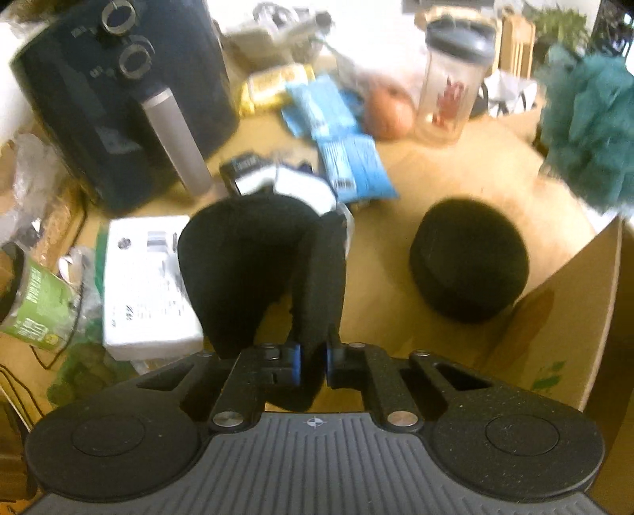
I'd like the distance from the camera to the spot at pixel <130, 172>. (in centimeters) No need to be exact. Close to 28 centimeters.
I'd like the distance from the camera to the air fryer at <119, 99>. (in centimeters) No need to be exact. Close to 20 centimeters.
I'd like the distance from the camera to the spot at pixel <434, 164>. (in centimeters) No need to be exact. Close to 35 centimeters.
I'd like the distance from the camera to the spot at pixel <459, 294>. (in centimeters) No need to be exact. Close to 22 centimeters.
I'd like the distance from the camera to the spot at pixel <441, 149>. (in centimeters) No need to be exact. Close to 36 centimeters.
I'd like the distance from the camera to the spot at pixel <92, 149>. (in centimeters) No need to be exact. Close to 23 centimeters.
